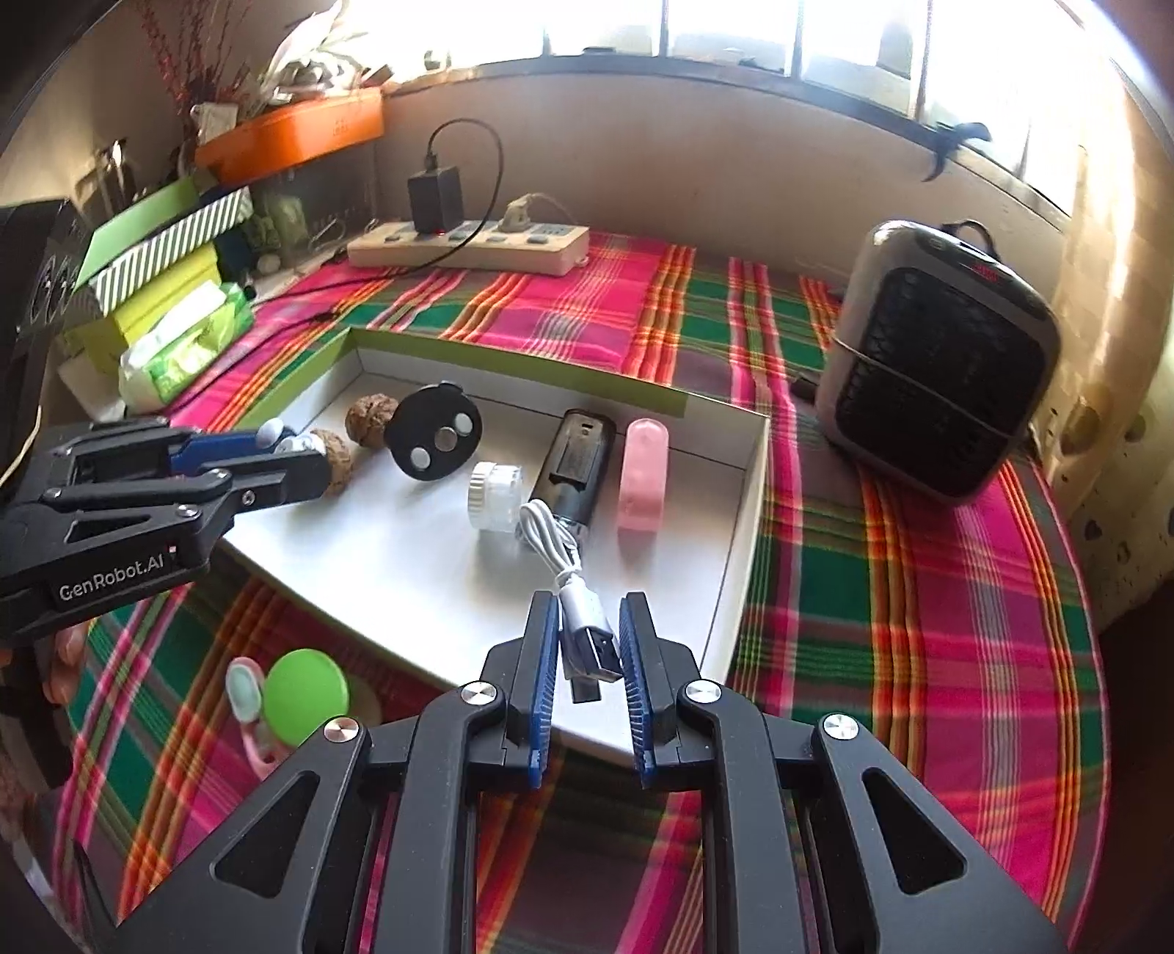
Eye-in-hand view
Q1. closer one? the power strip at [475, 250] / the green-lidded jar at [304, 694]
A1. The green-lidded jar sits closer.

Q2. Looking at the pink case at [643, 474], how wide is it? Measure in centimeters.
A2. Just about 1.8 cm.

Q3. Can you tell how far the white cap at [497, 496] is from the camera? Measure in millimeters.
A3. Maybe 166 mm.

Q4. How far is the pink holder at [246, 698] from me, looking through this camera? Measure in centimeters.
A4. Its depth is about 11.0 cm.

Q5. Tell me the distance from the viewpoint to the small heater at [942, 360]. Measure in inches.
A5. That's 5.8 in.

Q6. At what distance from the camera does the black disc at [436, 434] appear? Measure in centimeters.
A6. Somewhere near 19.5 cm.

